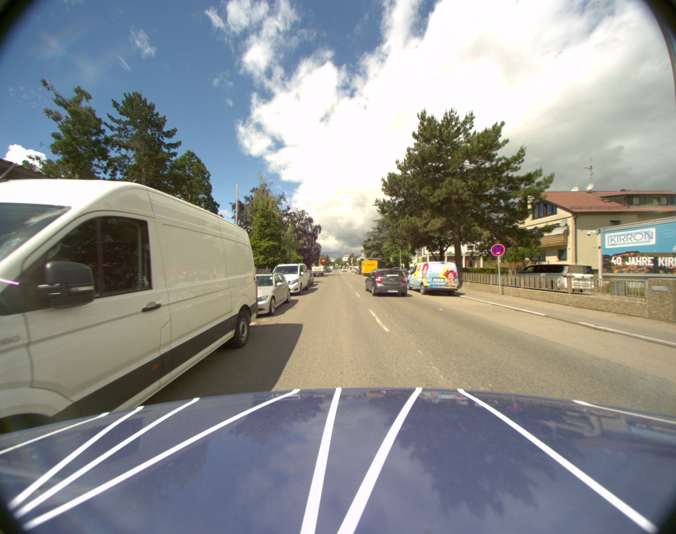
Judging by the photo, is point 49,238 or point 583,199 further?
point 583,199

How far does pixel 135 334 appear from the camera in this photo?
87.6 inches

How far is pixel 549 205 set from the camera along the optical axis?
26.0m

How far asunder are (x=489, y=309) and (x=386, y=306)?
4056 millimetres

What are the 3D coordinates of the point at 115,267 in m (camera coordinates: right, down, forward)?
(-2.20, -0.02, 2.34)

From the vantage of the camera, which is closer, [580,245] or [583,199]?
[580,245]

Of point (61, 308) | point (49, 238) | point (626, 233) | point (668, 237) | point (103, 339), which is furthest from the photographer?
point (626, 233)

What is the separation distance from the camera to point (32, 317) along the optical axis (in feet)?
4.66

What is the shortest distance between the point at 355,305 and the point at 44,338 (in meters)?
9.04

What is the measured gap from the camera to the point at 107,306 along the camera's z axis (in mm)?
2123

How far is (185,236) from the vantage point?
320 centimetres

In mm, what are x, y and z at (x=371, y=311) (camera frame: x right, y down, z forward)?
(1180, 1536, 8666)

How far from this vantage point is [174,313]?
276 centimetres

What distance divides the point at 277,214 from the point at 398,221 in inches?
476

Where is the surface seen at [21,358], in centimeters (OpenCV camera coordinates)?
(-190, 53, 142)

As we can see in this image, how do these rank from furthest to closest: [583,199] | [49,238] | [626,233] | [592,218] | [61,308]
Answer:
[583,199] → [592,218] → [626,233] → [49,238] → [61,308]

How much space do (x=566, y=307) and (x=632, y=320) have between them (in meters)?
1.93

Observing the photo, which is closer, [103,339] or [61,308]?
[61,308]

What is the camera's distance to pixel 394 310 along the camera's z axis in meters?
8.88

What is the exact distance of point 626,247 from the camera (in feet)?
52.3

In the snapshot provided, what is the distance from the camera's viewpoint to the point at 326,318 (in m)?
7.86

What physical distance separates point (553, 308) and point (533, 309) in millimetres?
727

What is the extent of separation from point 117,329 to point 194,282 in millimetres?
1285
